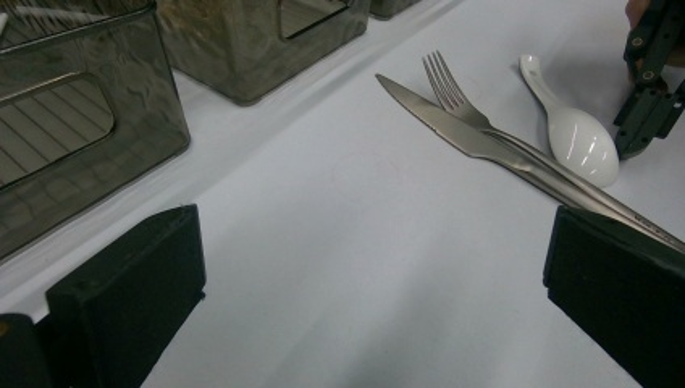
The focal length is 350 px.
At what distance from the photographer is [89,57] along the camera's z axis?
0.444 feet

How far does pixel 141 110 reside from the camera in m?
0.165

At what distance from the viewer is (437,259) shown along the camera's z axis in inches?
6.64

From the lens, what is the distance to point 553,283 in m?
0.083

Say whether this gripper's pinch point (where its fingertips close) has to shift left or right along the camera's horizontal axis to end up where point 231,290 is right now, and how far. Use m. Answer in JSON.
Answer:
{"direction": "left", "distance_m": 0.057}

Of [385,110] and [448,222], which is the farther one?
[385,110]

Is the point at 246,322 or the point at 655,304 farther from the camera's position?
the point at 246,322

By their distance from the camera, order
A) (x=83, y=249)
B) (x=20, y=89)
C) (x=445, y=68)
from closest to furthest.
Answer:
(x=20, y=89), (x=83, y=249), (x=445, y=68)

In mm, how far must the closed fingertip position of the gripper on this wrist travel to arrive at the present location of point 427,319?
65

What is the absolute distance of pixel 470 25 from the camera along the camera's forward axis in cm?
33.6

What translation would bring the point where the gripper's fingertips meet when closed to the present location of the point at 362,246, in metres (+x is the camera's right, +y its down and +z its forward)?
(0.000, 0.018, 0.057)

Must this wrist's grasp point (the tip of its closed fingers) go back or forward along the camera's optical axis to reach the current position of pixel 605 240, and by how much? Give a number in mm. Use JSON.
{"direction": "back", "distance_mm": 43}

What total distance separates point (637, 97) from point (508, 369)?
0.182m

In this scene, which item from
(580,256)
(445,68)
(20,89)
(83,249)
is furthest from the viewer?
(445,68)

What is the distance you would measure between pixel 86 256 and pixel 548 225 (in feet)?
0.746

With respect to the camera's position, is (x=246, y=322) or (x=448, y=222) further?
(x=448, y=222)

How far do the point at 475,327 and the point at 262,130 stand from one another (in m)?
0.158

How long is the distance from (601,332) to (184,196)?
17.5 centimetres

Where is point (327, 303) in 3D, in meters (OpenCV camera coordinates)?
(-0.007, 0.047, 0.151)

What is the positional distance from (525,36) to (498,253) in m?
0.258

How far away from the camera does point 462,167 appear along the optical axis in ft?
0.690

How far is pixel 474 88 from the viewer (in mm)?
267

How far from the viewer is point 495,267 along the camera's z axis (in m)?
0.169

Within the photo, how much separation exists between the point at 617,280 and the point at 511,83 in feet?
0.807

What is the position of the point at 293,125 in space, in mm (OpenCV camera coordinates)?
(-31, -44, 222)

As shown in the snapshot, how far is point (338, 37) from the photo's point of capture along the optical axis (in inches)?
10.85

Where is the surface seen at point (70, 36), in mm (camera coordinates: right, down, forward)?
(-99, -57, 127)
